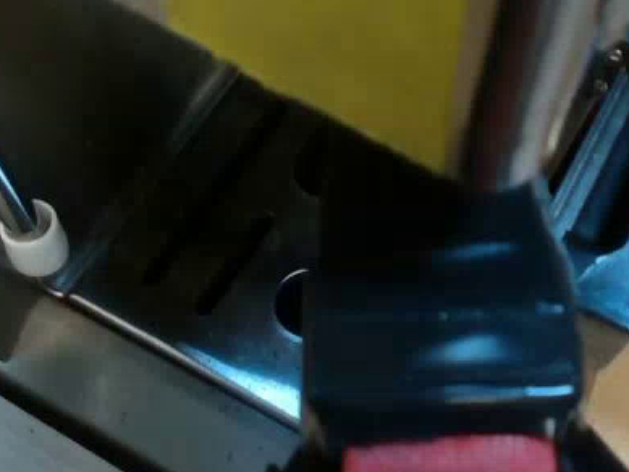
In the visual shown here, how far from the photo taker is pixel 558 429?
89 millimetres

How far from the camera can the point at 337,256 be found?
9.4 centimetres

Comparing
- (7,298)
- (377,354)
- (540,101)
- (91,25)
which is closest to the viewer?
(540,101)

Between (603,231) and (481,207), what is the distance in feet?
0.120

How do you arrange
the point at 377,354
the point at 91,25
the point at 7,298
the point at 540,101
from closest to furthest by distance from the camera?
1. the point at 540,101
2. the point at 377,354
3. the point at 91,25
4. the point at 7,298

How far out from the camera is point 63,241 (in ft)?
0.760

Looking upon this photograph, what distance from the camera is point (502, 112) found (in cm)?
6.1

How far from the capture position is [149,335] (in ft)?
0.828

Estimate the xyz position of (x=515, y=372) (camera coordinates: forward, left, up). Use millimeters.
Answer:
(87, -18, -12)

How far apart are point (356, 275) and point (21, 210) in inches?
5.49

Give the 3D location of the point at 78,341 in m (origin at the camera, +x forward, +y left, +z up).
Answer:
(0.255, 0.059, -0.027)

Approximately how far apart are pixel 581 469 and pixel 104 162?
0.180m

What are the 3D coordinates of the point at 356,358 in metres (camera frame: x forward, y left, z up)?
(0.088, -0.004, -0.011)

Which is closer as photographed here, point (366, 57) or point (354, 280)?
point (366, 57)

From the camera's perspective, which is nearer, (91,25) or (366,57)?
(366,57)

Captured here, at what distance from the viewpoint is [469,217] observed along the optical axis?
0.095m

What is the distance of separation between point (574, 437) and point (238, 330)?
15.4 centimetres

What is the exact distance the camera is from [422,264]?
9.3cm

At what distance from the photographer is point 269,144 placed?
27.9cm

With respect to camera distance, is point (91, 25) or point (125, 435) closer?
point (91, 25)

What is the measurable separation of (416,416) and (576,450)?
24 mm

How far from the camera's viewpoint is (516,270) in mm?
92
